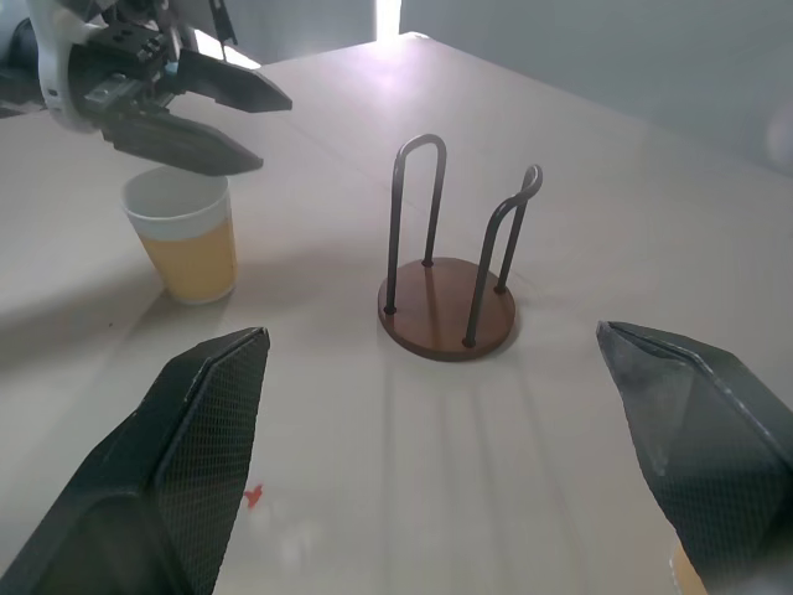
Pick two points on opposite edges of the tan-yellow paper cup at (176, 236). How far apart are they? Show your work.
Actual span ≈ 6.0 cm
Endpoints: (141, 240), (231, 230)
Span in the image = √((231 - 141)² + (240 - 230)²) = 91 px
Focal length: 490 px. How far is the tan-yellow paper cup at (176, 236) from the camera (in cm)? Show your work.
Distance from the camera = focal length × actual span / span in the image = 490 × 6.0 / 91 = 32.3 cm
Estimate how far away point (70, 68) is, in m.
0.244
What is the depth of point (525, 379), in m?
0.338
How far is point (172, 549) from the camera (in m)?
0.062
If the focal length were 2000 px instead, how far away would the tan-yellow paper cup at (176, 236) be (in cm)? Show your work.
Distance from the camera = focal length × actual span / span in the image = 2000 × 6.0 / 91 = 131.9 cm
